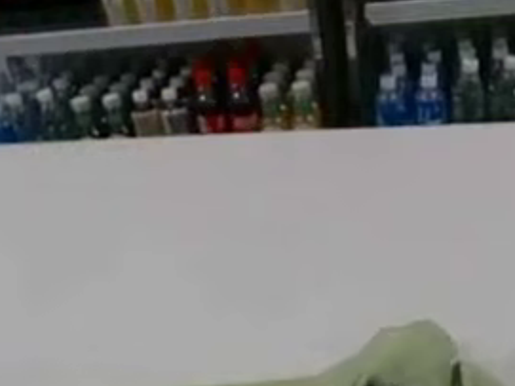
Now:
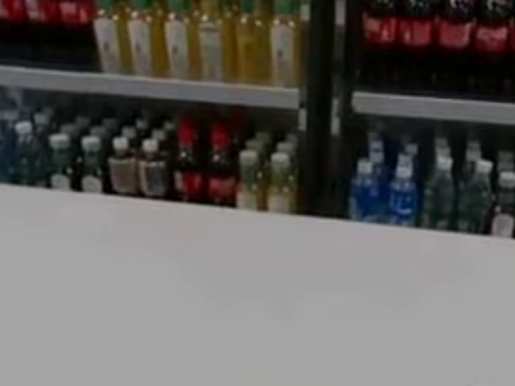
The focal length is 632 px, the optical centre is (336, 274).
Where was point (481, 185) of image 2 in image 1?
[512, 83]
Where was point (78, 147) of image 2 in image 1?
[100, 106]
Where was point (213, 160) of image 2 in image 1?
[234, 99]
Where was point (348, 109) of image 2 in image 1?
[363, 24]
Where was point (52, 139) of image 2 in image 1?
[73, 103]
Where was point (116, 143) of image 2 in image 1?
[136, 96]
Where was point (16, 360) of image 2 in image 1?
[49, 305]
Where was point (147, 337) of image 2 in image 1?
[173, 267]
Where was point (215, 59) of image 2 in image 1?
out of view
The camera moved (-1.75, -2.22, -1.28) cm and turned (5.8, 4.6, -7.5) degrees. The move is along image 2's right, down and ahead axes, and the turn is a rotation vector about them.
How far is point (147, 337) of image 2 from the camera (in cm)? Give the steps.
Match in image 1: (173, 267)
Lens distortion: small
Without the rotation = (173, 267) rotated by (-5.8, -4.6, 7.5) degrees = (115, 306)
Shift in x = 115 - 147 = -32 px
Pixels from centre = 115 - 336 = -221 px
Depth = (focal length * move right - pixels from centre * move ahead) / shift = (632 * (-1.75) - (-221) * (-1.28)) / (-32) = (-1106 - 282.88) / (-32) = -1388.88 / (-32) = 43.4 cm
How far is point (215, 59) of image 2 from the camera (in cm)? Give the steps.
Match in image 1: out of view, so can't triangulate
Depth by eye ~ 126.4 cm
